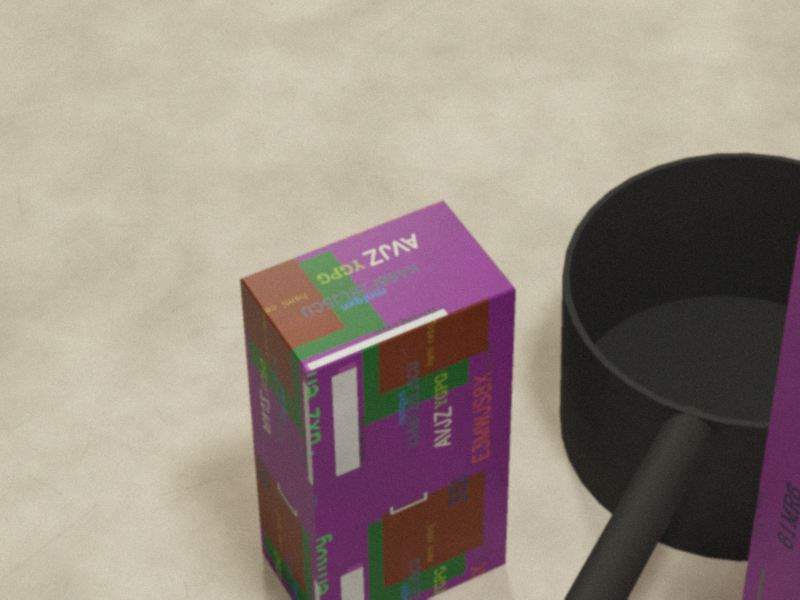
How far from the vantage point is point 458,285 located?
36.96 inches

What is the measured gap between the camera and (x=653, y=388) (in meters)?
1.13

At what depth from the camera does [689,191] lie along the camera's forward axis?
112.3cm

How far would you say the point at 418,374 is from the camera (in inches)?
37.11

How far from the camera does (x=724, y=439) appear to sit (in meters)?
1.01

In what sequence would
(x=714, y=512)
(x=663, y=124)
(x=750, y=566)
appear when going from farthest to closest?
(x=663, y=124)
(x=714, y=512)
(x=750, y=566)

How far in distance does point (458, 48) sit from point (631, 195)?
23.9 cm

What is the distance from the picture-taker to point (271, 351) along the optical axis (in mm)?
940

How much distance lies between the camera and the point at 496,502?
3.378 feet

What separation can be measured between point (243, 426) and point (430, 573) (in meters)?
0.14

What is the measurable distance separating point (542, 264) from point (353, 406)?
0.930 ft

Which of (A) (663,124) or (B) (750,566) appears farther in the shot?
(A) (663,124)

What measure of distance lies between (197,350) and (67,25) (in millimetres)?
263

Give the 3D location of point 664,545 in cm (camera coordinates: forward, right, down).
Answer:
(107.3, 11.9, 11.1)

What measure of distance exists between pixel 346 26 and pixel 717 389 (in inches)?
13.00

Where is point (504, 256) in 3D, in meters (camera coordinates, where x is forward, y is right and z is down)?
(1.202, 0.053, -0.022)

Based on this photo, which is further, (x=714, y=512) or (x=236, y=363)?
(x=236, y=363)

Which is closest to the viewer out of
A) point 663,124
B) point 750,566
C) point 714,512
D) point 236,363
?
point 750,566

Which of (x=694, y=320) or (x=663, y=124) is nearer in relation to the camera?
(x=694, y=320)

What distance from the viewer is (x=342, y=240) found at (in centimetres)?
95.7

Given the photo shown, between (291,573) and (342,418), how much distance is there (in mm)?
126

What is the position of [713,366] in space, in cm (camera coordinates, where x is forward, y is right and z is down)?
(114.3, 15.1, 3.2)

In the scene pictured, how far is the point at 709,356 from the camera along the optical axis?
3.765 ft
